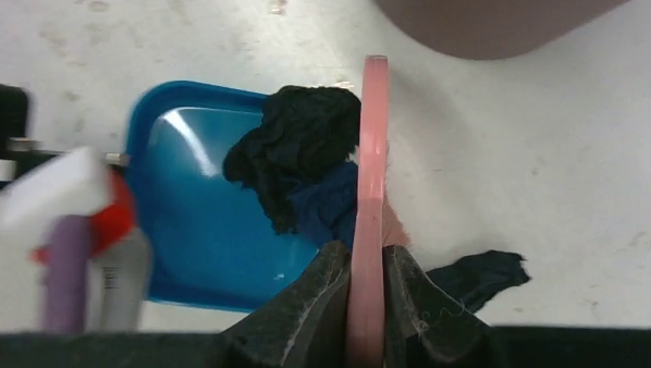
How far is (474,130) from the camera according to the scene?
282mm

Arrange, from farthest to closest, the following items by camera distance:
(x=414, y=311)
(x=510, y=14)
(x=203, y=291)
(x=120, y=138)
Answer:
(x=120, y=138) > (x=203, y=291) > (x=510, y=14) > (x=414, y=311)

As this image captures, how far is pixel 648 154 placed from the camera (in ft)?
0.90

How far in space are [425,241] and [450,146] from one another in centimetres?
6.0

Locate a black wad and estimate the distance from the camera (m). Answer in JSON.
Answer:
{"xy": [297, 137], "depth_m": 0.248}

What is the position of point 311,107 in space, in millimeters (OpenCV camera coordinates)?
(-6, -40, 251)

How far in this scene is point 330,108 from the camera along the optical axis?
0.25 meters

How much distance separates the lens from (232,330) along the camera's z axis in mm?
80

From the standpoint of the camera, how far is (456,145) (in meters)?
0.28

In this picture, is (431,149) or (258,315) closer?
(258,315)

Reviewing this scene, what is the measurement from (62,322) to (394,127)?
0.739 ft

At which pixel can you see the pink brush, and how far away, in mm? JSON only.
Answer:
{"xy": [368, 152], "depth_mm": 137}

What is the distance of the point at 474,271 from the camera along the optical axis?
273mm

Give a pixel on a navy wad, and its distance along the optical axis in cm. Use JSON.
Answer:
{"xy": [324, 208], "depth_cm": 25.2}

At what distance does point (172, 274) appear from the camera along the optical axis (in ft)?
0.89

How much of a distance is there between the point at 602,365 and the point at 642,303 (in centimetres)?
31.3

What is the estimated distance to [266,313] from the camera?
0.09 metres

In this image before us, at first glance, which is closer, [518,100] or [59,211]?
[59,211]

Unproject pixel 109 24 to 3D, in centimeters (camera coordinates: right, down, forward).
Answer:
(-12.7, -9.5, 29.6)

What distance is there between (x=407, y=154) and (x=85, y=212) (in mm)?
214
